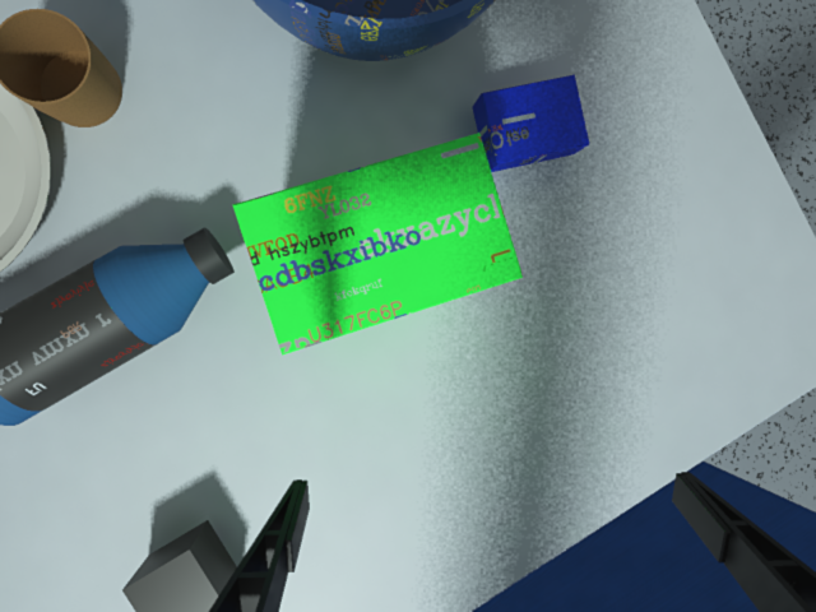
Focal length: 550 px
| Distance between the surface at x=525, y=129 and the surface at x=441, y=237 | 15.4cm |
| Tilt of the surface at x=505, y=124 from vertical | 90 deg |
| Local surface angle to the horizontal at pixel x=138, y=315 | 28 deg |
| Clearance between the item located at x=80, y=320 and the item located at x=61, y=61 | 7.7cm |
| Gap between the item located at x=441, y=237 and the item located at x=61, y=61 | 12.0cm |
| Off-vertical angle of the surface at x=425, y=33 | 5 deg |
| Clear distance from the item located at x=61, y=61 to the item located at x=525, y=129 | 21.4cm |
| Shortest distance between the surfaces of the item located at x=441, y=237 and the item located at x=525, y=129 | 4.2cm |
